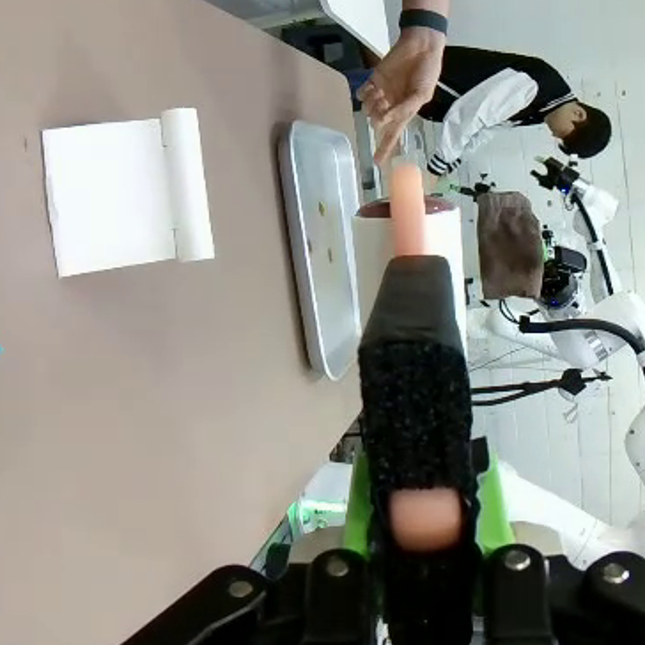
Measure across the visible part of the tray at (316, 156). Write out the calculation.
Real size ≈ 36.9 cm
Opposite edges: (314, 126), (337, 379)
Size in the image = √((337 − 314)² + (379 − 126)²) = 254 px
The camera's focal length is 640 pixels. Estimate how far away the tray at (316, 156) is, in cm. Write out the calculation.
Depth = focal length × real size / size in the image = 640 × 36.9 / 254 = 93.0 cm
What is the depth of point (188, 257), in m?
0.436
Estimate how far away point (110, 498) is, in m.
0.431
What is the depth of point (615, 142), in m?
3.376
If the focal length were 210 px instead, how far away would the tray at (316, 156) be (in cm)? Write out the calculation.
Depth = focal length × real size / size in the image = 210 × 36.9 / 254 = 30.5 cm
